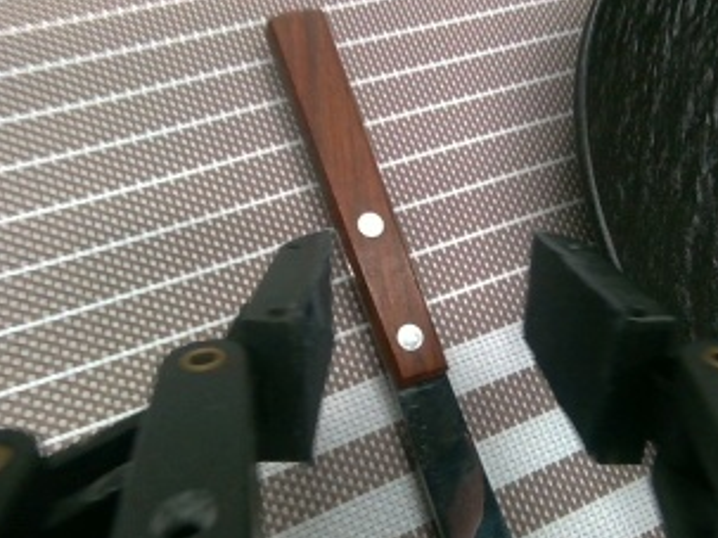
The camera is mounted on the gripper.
farther from lens, the spot at pixel (524, 252) or the spot at pixel (53, 489):
the spot at pixel (524, 252)
farther from lens, the red-brown riveted handle @ (356, 195) or the spot at pixel (318, 264):
the red-brown riveted handle @ (356, 195)
3D dist the red-brown riveted handle @ (356, 195) to the spot at pixel (318, 264):
3.6 cm
sensor-to-spot at pixel (29, 235) distance:
11.9 cm
distance between the spot at pixel (29, 235) and the spot at pixel (53, 489):
7.7 cm
measured distance the spot at pixel (3, 105) to the spot at pixel (81, 207):
3.3 cm
the spot at pixel (81, 207) camera range:
12.2 cm
